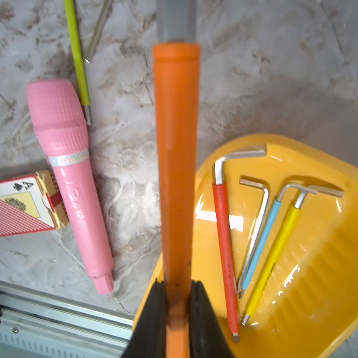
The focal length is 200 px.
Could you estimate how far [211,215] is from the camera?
0.731 feet

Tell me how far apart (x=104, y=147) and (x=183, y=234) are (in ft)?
0.583

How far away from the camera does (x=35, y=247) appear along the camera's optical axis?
27.8 centimetres

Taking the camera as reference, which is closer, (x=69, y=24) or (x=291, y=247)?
(x=69, y=24)

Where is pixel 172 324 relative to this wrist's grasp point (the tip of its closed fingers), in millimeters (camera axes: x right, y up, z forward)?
(-3, -6, -12)

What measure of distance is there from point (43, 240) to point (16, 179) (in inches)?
3.58

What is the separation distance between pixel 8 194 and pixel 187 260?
25.5 centimetres

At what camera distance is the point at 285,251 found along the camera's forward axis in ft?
0.731

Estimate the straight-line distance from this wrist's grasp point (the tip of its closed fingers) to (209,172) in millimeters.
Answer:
128

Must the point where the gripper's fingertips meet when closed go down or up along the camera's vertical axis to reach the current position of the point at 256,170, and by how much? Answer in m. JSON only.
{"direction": "up", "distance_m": 0.058}

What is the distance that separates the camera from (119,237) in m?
0.252

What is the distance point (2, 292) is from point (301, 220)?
1.454 ft

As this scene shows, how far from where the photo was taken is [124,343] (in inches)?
12.24

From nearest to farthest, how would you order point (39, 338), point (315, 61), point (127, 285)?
point (315, 61) < point (127, 285) < point (39, 338)

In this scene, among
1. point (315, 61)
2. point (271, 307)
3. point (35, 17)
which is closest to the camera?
point (315, 61)

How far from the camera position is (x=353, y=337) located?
0.247 metres

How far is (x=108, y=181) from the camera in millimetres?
230

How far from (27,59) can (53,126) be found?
0.292 feet

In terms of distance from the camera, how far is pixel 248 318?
0.829 feet

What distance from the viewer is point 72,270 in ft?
0.922

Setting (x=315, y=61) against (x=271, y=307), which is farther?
(x=271, y=307)

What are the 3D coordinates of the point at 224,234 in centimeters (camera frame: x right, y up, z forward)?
(4.9, -5.5, 21.4)

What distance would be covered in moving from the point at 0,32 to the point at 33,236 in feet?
0.731

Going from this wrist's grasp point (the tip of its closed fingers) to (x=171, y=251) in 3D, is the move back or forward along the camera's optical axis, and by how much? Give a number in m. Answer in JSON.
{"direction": "back", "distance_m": 0.024}

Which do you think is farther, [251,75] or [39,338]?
[39,338]

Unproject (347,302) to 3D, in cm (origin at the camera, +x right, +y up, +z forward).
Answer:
(14.4, -9.9, 17.2)

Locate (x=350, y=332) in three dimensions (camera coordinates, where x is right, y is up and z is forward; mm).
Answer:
(142, -118, 167)
